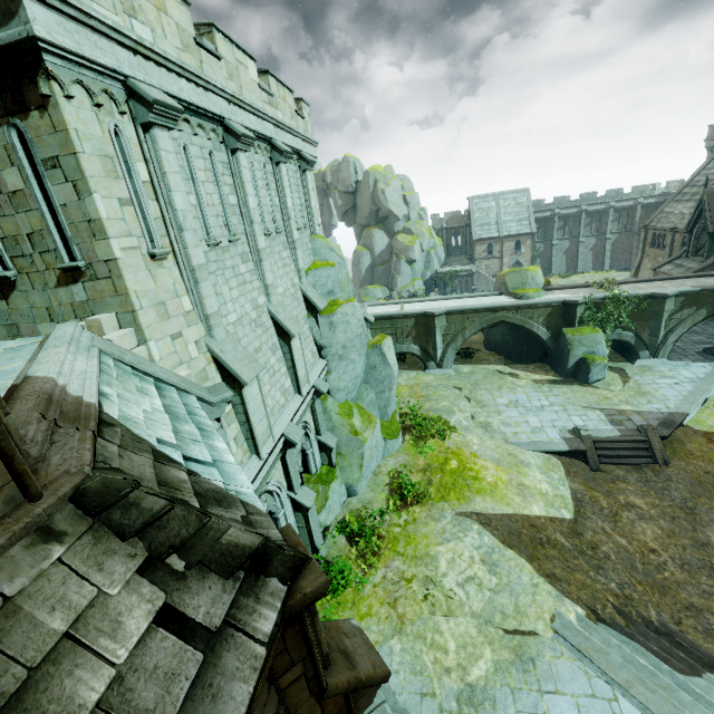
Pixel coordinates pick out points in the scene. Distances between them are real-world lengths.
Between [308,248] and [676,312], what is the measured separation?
24.4 metres

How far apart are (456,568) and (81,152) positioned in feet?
48.3

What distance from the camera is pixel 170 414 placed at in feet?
16.2

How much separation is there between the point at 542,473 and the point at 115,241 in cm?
1829

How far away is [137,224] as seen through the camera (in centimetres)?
673

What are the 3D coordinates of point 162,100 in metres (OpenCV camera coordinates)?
(-3.64, -4.78, 6.67)

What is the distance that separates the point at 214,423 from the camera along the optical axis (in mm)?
7031

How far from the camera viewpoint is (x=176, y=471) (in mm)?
3445

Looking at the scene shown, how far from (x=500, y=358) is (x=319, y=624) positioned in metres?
27.8

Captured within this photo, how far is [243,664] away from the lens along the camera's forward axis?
234 cm

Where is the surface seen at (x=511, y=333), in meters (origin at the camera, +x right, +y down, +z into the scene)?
(11.73, -1.82, 27.09)

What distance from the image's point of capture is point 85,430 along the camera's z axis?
2.97m

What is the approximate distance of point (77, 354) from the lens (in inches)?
192

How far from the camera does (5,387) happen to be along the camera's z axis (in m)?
4.57

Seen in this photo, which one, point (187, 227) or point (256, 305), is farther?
point (256, 305)

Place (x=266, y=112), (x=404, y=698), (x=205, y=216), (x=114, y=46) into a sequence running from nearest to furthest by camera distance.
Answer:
(x=114, y=46), (x=205, y=216), (x=404, y=698), (x=266, y=112)

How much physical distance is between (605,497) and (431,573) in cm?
914

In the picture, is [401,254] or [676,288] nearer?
[676,288]

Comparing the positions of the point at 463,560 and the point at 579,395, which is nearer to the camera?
the point at 463,560

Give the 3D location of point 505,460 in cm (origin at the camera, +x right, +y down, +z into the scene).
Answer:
(721, 500, 1728)

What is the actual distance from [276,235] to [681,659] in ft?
58.3

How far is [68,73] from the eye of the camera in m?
5.50

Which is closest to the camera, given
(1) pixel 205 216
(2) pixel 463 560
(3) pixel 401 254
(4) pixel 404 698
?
(1) pixel 205 216
